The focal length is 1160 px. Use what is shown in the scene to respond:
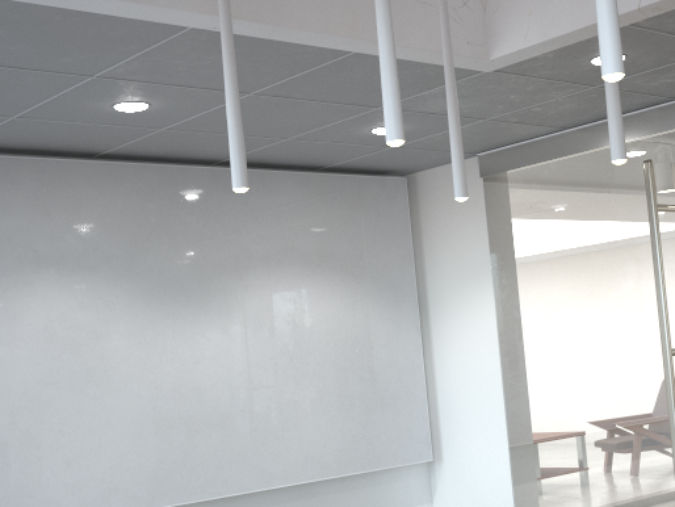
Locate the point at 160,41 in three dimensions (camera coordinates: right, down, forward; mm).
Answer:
(-851, -1026, 5842)

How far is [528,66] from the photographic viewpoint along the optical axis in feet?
22.5

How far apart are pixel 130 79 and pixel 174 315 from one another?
98.1 inches

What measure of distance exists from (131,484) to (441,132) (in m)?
3.35

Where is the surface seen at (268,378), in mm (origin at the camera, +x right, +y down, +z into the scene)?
(-527, 967, 9003)

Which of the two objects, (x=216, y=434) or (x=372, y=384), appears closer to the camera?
(x=216, y=434)

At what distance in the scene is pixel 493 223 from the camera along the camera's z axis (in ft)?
31.3

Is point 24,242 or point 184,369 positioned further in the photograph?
point 184,369

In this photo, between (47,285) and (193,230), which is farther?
(193,230)

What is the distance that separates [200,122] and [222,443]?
96.4 inches

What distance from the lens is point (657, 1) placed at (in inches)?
225

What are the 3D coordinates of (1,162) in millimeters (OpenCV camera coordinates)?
(-2189, -590, 7932)

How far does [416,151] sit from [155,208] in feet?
6.97

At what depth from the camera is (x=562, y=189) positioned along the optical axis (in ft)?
29.4

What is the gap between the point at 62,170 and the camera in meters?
8.19

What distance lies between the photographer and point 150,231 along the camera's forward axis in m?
8.54

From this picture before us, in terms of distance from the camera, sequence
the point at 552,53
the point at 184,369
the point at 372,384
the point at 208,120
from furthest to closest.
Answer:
the point at 372,384 > the point at 184,369 > the point at 208,120 > the point at 552,53

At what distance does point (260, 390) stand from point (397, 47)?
3.58 metres

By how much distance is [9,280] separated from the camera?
785 centimetres

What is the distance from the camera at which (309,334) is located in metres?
9.30

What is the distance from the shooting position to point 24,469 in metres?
7.72

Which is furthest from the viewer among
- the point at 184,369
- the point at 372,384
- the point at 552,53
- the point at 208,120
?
the point at 372,384

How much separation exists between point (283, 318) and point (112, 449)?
1753 millimetres
